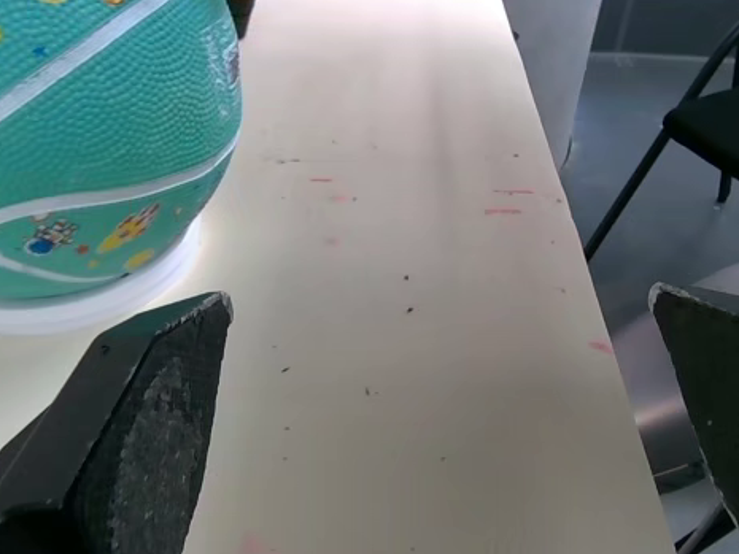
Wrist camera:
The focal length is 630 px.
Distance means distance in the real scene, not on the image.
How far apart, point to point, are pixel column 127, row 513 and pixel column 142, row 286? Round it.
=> Approx. 0.21 meters.
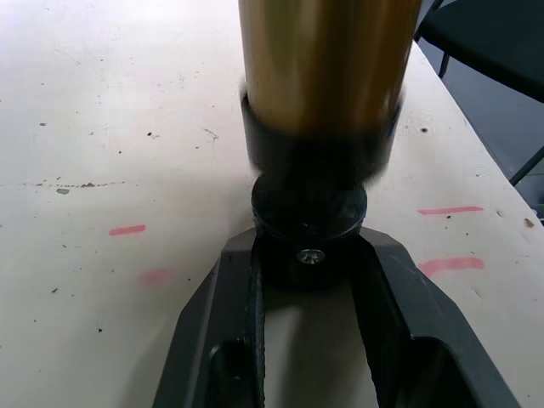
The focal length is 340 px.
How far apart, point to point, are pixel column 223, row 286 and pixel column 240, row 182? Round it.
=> Approx. 0.05 meters.
